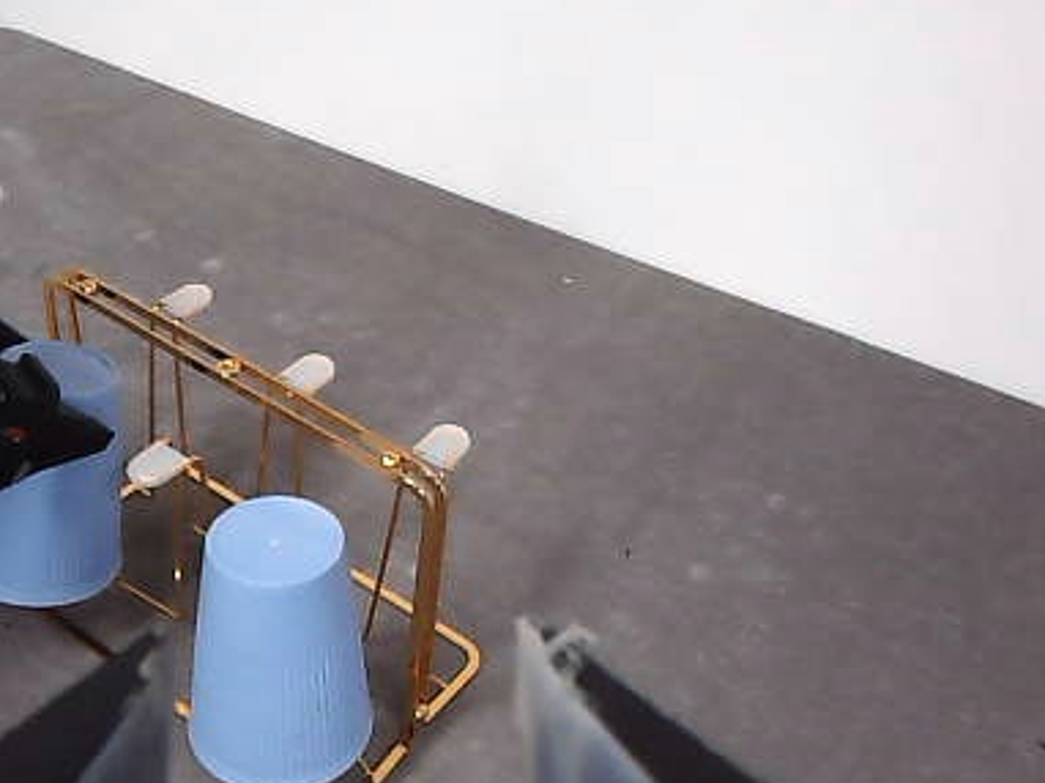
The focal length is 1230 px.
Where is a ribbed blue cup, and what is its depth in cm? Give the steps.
Location: (277, 688)
Endpoints: (195, 644), (359, 644)
Span in pixels = 359 - 195 = 164 px
Actual span ~ 6.7 cm
Depth = focal length * actual span / span in pixels = 1230 * 6.7 / 164 = 50.2 cm
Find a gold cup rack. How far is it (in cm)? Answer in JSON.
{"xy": [77, 291], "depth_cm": 54.0}
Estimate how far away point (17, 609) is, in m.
0.630
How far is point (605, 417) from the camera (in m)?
0.772
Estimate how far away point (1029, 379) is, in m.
0.811
